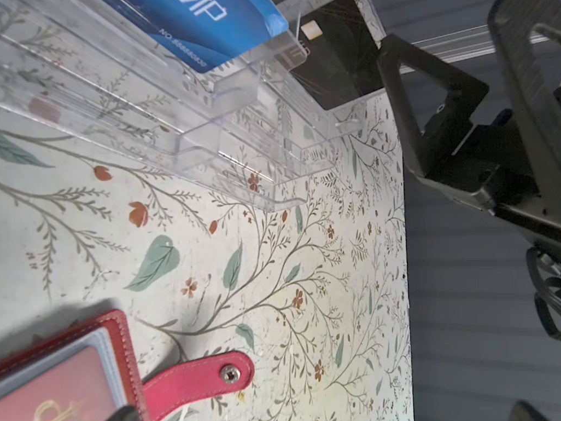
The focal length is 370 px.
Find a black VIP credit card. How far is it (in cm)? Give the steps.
Pixel: (338, 75)
Opposite edges: (293, 74), (372, 37)
Apparent size = √((372 − 293)² + (74 − 37)²) = 87 px
Actual size ≈ 4.9 cm
Distance from the camera = focal length × actual size / apparent size = 370 × 4.9 / 87 = 20.8 cm
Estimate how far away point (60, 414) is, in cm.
12.9
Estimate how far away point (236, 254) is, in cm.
24.6
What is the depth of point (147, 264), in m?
0.183
